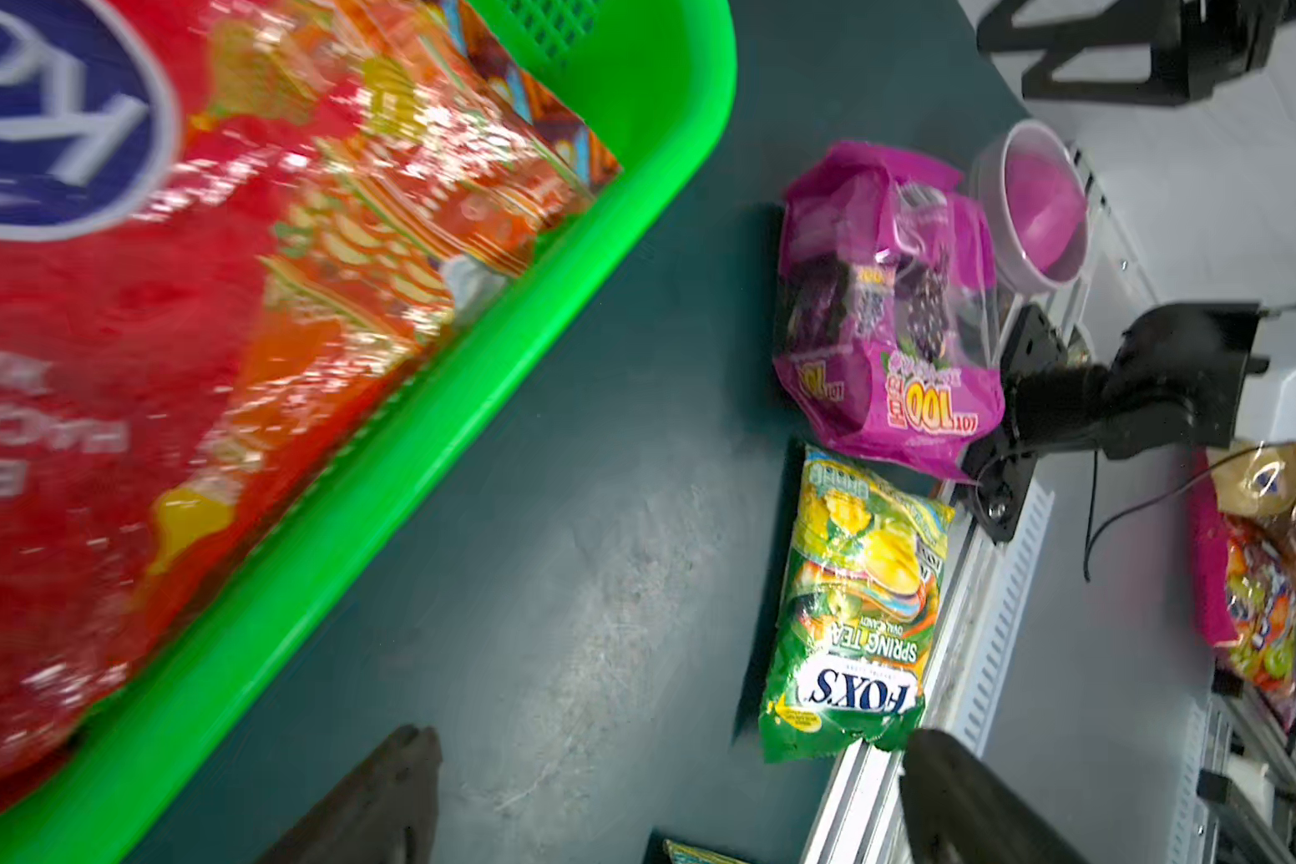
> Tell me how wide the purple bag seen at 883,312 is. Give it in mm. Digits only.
135
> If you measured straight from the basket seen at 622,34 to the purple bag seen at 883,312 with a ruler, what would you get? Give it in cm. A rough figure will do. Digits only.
18
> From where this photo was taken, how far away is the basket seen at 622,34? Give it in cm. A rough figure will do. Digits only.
24
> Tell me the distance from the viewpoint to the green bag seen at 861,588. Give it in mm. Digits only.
324
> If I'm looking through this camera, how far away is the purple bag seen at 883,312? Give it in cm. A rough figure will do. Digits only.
30
